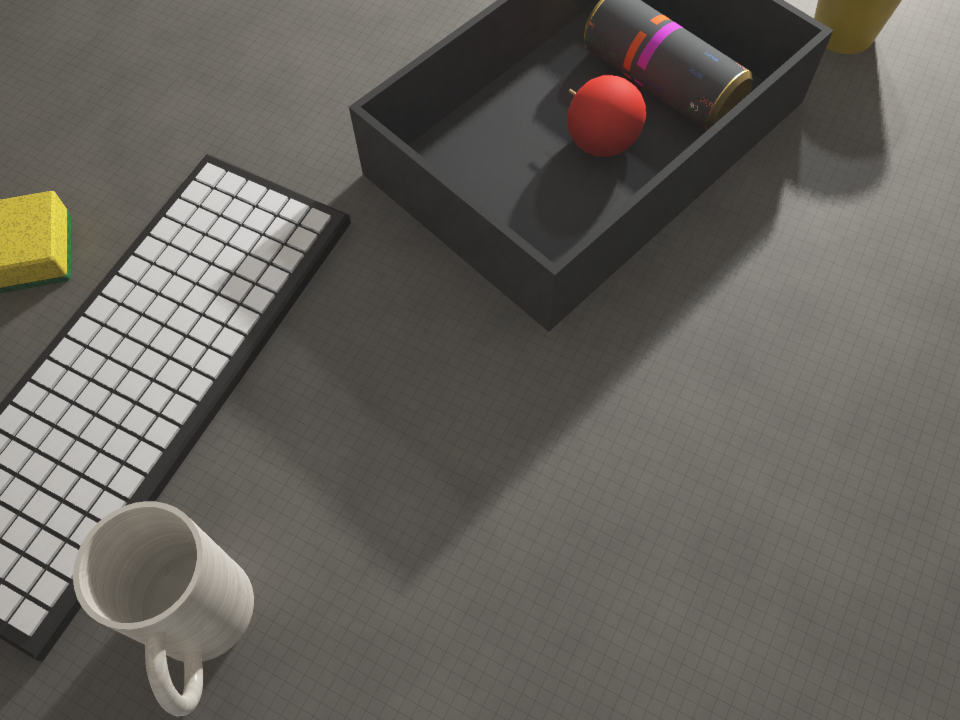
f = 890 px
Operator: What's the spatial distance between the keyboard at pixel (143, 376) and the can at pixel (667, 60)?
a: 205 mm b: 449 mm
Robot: b: 449 mm
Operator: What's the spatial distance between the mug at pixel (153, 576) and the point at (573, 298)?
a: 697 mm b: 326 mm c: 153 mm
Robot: b: 326 mm
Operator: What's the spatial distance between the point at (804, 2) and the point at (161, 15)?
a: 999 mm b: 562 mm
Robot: b: 562 mm
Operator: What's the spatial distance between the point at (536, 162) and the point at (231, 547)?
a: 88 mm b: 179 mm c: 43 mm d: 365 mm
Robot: d: 365 mm
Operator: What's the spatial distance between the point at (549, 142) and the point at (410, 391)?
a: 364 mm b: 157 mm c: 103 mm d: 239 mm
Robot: d: 239 mm
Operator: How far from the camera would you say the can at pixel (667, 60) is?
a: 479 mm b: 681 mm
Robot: b: 681 mm
